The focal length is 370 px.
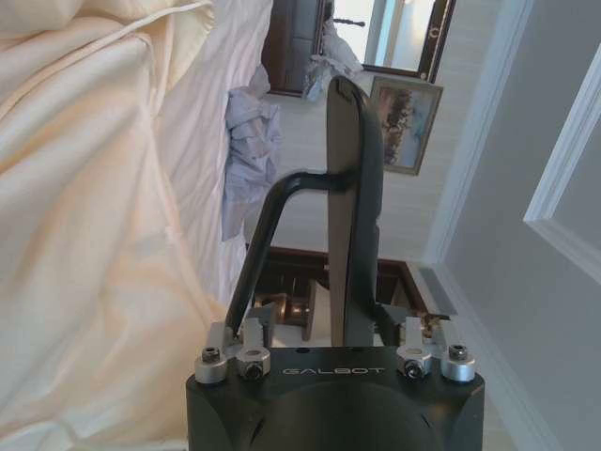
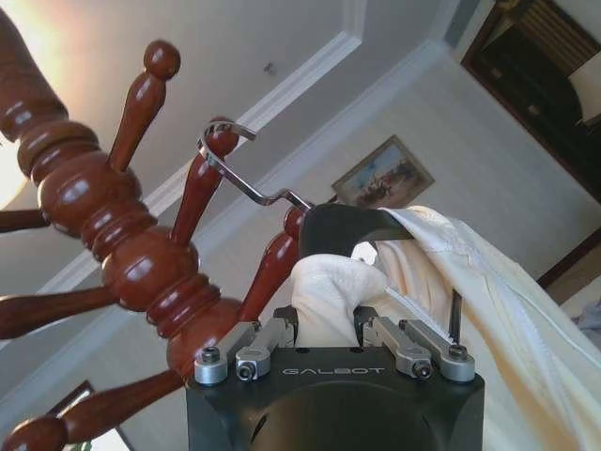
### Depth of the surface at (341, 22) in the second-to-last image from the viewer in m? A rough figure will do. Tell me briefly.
Maybe 2.9 meters.

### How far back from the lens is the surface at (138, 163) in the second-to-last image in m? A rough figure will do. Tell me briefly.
I'd say 0.3 meters.

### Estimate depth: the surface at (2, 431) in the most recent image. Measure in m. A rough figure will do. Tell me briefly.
Around 3.6 meters.

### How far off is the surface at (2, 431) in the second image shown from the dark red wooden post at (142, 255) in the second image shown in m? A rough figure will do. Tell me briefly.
roughly 4.7 meters

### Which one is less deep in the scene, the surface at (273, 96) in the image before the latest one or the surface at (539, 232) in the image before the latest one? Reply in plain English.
Going with the surface at (539, 232) in the image before the latest one.

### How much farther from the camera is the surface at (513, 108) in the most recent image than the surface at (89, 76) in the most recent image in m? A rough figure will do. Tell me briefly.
Around 1.9 meters, I think.

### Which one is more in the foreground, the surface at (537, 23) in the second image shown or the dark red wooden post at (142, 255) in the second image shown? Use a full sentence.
The nearer one is the dark red wooden post at (142, 255) in the second image shown.

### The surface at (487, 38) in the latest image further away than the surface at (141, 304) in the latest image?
yes

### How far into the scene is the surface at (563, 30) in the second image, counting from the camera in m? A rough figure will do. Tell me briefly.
It's 2.5 meters away.

